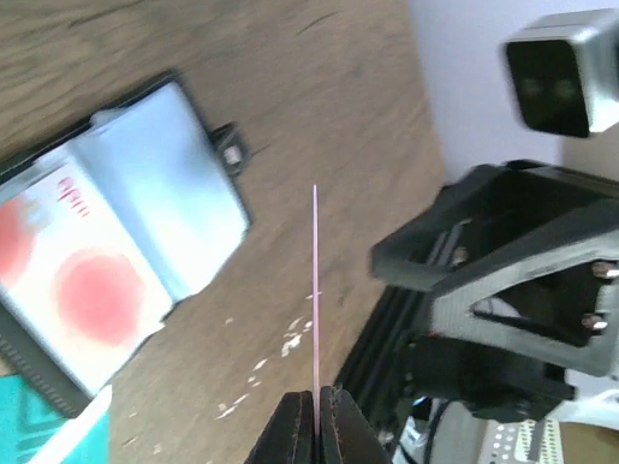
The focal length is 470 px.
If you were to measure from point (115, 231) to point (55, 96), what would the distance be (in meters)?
0.065

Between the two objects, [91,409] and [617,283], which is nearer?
[617,283]

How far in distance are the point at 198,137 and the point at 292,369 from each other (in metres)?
0.179

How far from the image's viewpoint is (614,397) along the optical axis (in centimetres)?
37.7

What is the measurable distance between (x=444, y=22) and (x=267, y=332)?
18.42 inches

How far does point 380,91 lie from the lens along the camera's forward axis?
0.485 m

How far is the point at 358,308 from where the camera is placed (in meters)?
0.427

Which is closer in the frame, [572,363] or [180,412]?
[572,363]

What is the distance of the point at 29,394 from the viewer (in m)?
0.193

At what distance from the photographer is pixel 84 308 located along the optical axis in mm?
205

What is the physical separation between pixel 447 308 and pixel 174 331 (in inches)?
6.16

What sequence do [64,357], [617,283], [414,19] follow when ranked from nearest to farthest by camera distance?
[617,283] → [64,357] → [414,19]

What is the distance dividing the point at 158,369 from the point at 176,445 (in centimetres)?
4.5

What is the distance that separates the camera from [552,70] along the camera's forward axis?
18.0 cm

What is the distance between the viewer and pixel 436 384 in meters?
0.449

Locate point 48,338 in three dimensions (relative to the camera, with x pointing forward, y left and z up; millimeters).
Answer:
(191, 107, -44)

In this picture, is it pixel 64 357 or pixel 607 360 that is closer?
pixel 607 360

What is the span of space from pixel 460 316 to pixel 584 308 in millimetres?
49

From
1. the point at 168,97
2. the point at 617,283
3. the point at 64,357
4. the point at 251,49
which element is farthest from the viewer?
the point at 251,49

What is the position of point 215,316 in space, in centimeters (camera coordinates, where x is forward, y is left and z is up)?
(28.4, 5.7, -5.1)

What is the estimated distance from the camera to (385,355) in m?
0.444

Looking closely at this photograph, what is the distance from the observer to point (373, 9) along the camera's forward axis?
0.480 metres

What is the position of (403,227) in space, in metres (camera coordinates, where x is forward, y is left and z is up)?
(0.208, -0.041, 0.002)
